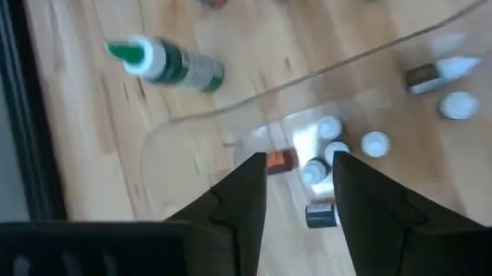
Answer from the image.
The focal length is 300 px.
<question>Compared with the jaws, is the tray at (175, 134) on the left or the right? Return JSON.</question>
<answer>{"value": "left"}</answer>
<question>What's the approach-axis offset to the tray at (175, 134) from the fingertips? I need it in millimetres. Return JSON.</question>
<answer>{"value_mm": 187}</answer>
